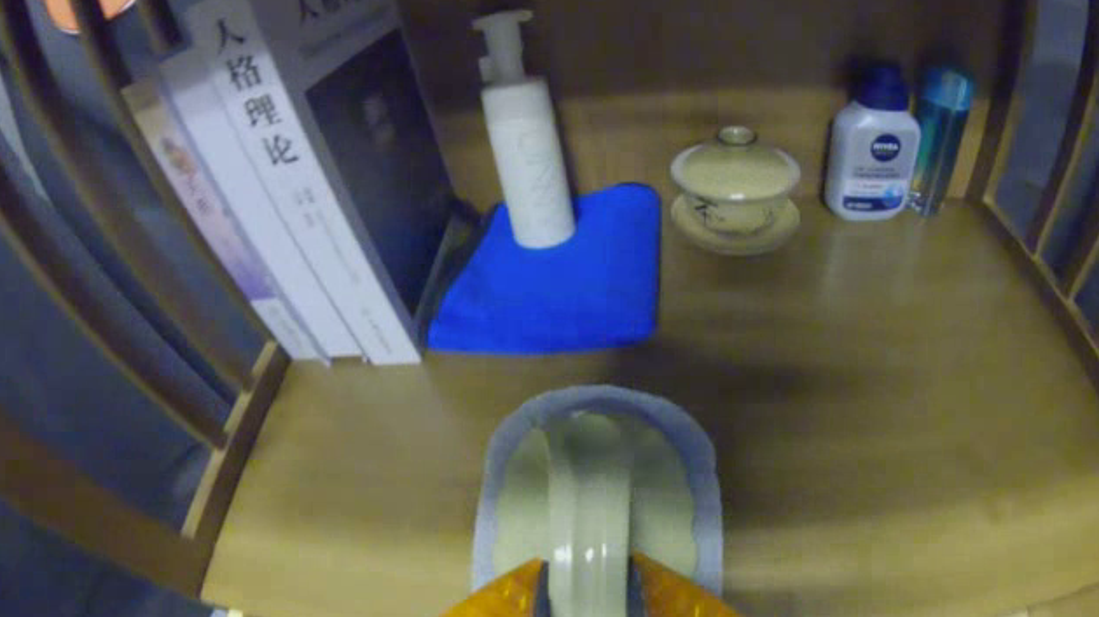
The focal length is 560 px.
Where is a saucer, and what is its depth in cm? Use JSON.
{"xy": [738, 243], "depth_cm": 34.5}
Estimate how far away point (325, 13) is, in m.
0.20
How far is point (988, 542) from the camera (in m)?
0.20
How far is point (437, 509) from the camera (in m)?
0.26
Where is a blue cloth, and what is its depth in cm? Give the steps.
Location: (566, 296)
Opposite edges: (455, 279), (657, 263)
Size in pixels = sqrt((657 - 455)^2 + (279 - 263)^2) = 203 px
Real size: about 12.4 cm
Distance from the camera = focal length * real size / size in pixels = 560 * 12.4 / 203 = 34.2 cm
